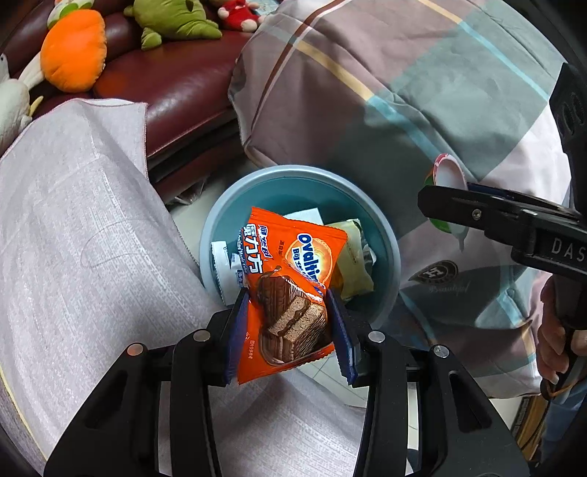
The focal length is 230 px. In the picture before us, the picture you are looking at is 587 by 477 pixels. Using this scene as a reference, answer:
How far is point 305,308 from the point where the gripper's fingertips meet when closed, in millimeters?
33

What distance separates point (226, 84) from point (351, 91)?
13.04 inches

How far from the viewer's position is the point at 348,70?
0.208 metres

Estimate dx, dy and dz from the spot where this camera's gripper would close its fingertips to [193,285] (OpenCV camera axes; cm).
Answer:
(-7.2, 0.1, 2.9)

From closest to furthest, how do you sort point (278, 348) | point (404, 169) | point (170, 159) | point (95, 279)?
point (278, 348), point (95, 279), point (404, 169), point (170, 159)

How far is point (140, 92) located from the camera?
326mm

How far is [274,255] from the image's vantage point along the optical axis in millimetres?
109

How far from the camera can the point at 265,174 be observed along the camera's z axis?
272 mm

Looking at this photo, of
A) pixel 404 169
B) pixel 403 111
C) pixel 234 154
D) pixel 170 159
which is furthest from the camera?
pixel 234 154

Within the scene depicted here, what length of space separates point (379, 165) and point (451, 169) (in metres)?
0.138

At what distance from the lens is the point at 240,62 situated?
343mm

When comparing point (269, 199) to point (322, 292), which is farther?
point (269, 199)

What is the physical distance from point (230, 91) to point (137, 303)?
46.2 centimetres

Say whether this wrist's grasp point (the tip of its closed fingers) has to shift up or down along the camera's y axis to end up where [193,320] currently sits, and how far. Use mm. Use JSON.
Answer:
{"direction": "down", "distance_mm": 19}

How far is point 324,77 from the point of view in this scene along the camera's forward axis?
232 millimetres

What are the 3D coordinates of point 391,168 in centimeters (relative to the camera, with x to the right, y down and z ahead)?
(12.5, -8.4, 24.3)

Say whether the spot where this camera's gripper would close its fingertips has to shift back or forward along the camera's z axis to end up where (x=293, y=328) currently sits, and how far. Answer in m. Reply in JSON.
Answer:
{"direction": "back", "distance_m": 0.032}

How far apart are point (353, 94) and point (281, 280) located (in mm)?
235

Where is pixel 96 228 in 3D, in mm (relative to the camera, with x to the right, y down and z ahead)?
(-155, -8, 134)

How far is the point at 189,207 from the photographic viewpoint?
27.29 inches

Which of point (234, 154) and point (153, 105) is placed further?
point (234, 154)

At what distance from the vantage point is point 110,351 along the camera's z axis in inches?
4.07

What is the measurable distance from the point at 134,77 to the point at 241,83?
0.299 metres

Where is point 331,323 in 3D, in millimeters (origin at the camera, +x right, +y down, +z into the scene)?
(21, 40, 100)

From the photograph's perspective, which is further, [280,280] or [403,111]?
[403,111]

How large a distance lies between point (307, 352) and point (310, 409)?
78 mm

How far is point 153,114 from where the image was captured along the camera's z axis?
1.083 ft
